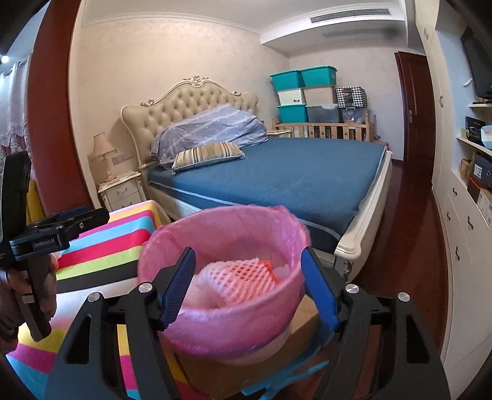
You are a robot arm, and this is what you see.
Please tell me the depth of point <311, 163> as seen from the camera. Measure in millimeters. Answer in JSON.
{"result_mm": 1077}
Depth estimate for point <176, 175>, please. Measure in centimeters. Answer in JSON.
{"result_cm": 135.1}
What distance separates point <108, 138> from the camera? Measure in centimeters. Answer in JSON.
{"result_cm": 154.3}
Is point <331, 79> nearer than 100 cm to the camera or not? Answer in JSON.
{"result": false}
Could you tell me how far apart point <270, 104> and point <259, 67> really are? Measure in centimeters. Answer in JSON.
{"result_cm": 77.9}
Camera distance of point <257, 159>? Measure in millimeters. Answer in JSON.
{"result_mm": 1336}
